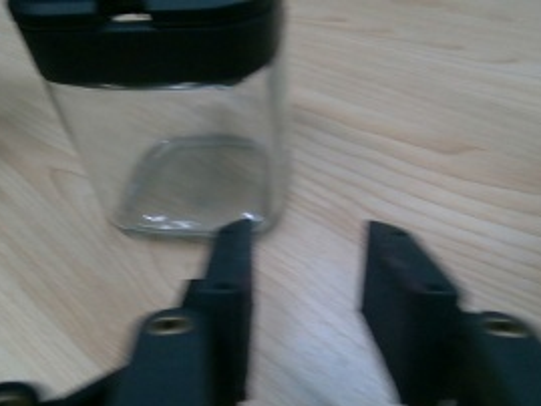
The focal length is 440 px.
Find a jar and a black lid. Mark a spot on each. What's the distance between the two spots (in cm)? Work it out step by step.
Jar: at (161, 73), depth ≈ 12.9 cm
Black lid: at (103, 43), depth ≈ 12.2 cm
Difference in the image plane ≈ 1.6 cm
Depth difference = 12.9 - 12.2 = 0.7 cm
Total distance = √(difference in the image plane² + depth difference²) = √(1.6² + 0.7²) = 1.7 cm
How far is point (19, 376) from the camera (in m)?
0.134
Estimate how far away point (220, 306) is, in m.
0.076
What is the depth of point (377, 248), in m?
0.091
